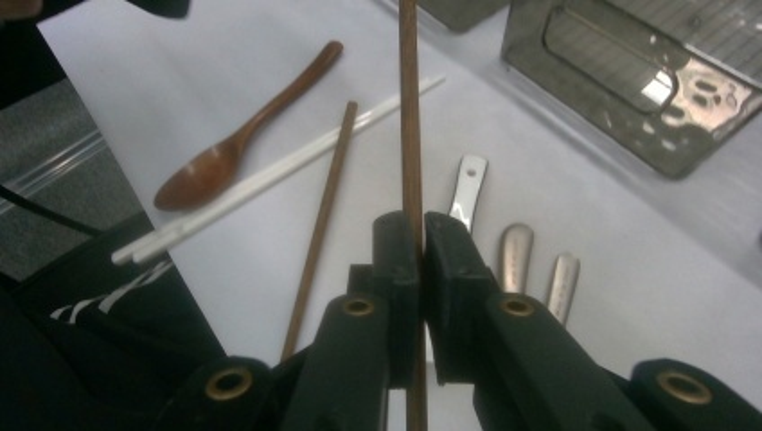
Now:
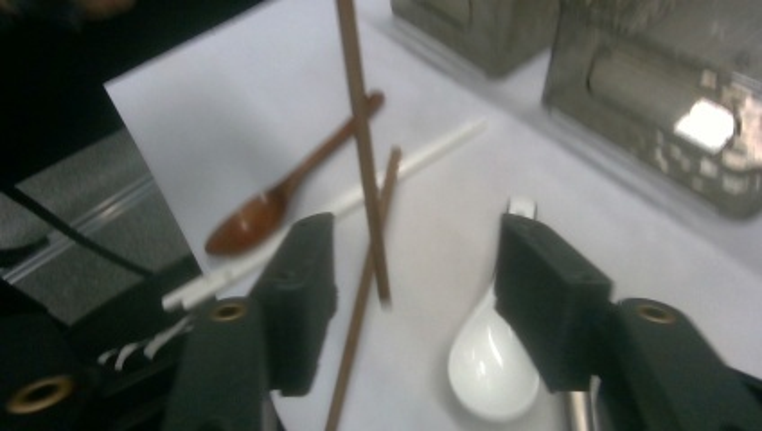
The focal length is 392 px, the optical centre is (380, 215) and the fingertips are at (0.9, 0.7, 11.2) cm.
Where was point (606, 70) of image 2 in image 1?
[561, 28]
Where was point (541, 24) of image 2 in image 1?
out of view
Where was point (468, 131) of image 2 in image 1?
[426, 86]
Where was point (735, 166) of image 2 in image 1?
[673, 127]
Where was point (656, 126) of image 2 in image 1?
[604, 86]
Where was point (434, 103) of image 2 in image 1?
[393, 55]
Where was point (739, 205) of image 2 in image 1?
[673, 167]
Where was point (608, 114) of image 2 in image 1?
[560, 72]
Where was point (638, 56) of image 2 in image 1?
[591, 15]
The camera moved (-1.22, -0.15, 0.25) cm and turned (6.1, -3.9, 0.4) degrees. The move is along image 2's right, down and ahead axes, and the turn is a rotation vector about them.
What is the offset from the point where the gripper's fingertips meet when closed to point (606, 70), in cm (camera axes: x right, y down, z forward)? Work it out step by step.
Match in image 1: (561, 28)
Lens distortion: small
With the camera's turn undone = (561, 28) rotated by (-6.1, 3.9, -0.4) degrees = (584, 70)
Disparity in x = 584 - 606 = -22 px
Pixels from centre = 584 - 380 = 204 px
Depth = (focal length * move right - pixels from centre * move ahead) / disparity = (392 * (-1.22) - 204 * 0.25) / (-22) = (-478.24 - 51) / (-22) = -529.24 / (-22) = 24.1 cm
Right of the camera ≈ 14.1 cm
Down from the camera ≈ -9.0 cm
From the fingertips = (right, down, depth) - fingertips = (14.1, -9.0, 24.1) - (0.9, 0.7, 11.2) = (13.2, -9.7, 12.9) cm
Would closing now pinch that exact spot? no
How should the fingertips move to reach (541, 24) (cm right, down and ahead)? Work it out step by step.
Match in image 1: out of view, so can't triangulate
Depth ≈ 29.3 cm
Right of the camera ≈ 12.2 cm
Down from the camera ≈ -14.5 cm
From the fingertips = (right, down, depth) - fingertips = (12.2, -14.5, 29.3) - (0.9, 0.7, 11.2) = (11.3, -15.2, 18.1) cm
Would closing now pinch that exact spot? no
